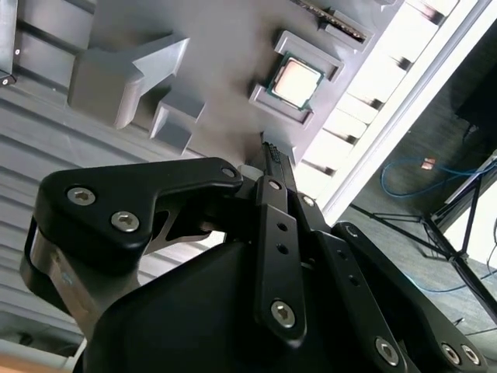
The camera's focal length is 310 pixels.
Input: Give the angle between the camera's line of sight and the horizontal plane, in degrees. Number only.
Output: 60
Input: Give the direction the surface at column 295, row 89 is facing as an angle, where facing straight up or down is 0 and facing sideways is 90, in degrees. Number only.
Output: 3
